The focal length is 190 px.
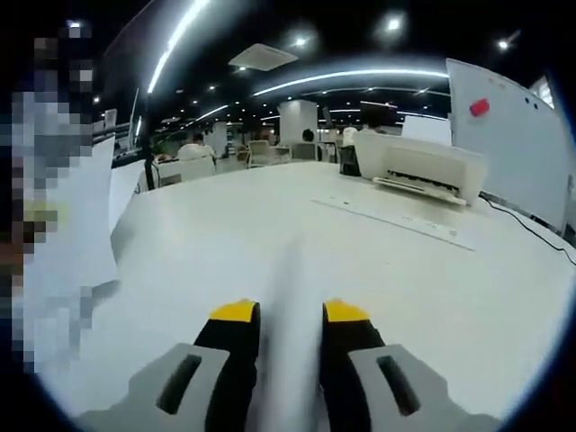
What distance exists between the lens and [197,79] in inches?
115.12

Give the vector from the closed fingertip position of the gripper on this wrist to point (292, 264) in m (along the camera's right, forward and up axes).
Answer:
(-0.007, 0.047, 0.013)

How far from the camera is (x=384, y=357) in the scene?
5.1 cm

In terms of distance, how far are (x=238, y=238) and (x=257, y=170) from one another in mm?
541

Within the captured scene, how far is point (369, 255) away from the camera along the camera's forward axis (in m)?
0.184

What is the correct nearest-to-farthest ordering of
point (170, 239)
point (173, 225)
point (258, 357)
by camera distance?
point (258, 357) → point (170, 239) → point (173, 225)

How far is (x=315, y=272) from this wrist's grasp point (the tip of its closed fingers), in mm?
38

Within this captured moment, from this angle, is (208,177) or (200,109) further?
(200,109)

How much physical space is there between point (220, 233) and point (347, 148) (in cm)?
53.4

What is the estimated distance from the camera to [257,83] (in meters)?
3.599

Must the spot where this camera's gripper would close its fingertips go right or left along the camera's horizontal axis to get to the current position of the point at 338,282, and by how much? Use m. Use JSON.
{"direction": "right", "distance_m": 0.031}

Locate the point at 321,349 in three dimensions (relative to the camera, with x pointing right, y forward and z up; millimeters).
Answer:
(19, 91, -77)

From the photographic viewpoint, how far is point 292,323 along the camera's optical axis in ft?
0.366

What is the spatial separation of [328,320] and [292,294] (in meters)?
0.056

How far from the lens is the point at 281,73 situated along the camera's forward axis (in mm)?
3146

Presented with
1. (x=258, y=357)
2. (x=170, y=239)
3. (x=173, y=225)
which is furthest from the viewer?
(x=173, y=225)

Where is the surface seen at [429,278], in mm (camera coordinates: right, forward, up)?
(135, 138, -57)

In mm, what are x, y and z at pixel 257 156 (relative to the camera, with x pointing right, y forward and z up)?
(-592, 3461, 1199)

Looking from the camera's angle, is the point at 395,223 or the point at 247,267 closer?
the point at 247,267

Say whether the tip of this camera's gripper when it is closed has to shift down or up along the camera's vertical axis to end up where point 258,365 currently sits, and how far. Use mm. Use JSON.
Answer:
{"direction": "down", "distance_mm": 27}

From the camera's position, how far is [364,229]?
0.241 metres

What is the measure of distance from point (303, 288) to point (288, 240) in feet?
0.259

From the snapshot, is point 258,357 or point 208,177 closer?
point 258,357

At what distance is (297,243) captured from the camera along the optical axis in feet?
0.691

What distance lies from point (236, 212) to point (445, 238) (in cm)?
32.6

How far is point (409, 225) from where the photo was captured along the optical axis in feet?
0.815

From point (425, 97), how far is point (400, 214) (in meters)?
5.332
